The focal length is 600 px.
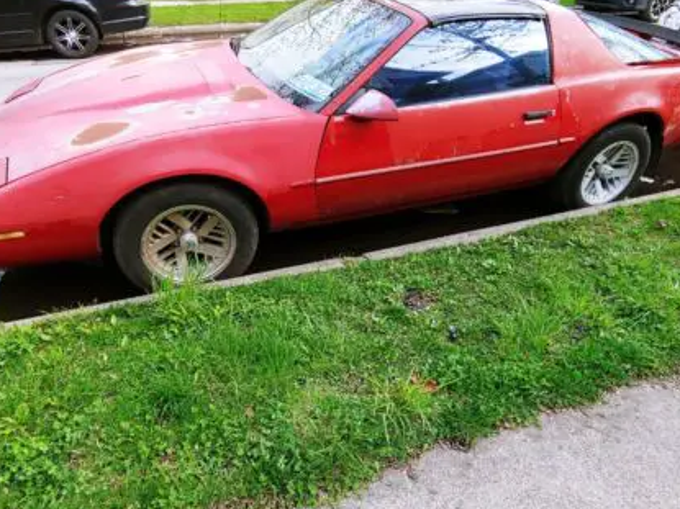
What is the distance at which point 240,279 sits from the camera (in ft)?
10.3

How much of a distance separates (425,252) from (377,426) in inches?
50.9

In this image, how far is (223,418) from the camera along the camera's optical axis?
2312 millimetres

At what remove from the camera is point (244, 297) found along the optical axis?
117 inches

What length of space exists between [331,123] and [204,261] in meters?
0.98

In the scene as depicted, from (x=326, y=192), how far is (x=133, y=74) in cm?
141

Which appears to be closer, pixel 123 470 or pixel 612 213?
pixel 123 470

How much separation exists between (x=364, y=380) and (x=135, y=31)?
8.58 metres

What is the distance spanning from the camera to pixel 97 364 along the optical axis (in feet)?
8.28

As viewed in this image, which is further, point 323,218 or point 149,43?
point 149,43

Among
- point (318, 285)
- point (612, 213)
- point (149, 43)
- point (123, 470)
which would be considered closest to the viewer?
point (123, 470)

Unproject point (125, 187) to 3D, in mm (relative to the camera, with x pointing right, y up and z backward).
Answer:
(-997, 313, -2754)

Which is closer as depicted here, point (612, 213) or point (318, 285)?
point (318, 285)

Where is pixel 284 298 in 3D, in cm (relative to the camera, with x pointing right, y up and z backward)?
(-28, -21, -298)

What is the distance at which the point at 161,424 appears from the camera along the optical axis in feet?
7.53

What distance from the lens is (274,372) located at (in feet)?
8.31

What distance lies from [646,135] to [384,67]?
6.67 feet

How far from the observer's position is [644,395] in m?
2.64

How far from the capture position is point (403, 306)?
297 centimetres

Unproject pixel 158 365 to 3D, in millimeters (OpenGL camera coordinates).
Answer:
(-762, -462, -2527)

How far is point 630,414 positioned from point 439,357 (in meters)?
0.78

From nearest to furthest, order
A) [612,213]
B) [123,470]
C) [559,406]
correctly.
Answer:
[123,470] → [559,406] → [612,213]

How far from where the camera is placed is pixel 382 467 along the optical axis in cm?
225
